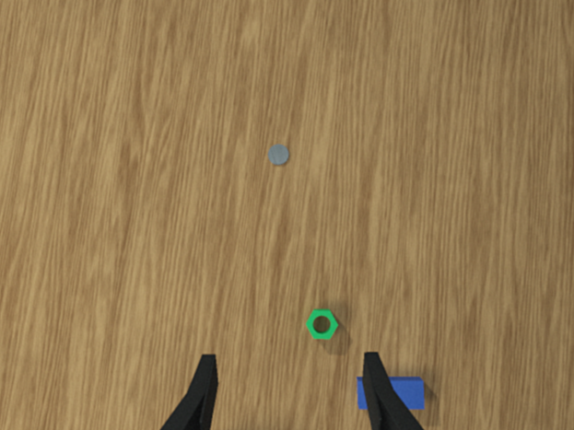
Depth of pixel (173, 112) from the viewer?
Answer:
46.0 cm
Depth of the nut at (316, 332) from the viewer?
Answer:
41.5 cm
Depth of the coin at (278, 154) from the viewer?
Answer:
44.6 cm
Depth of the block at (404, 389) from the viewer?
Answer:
40.3 cm
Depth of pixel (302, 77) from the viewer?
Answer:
45.4 cm
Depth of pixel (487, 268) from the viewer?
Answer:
42.3 cm
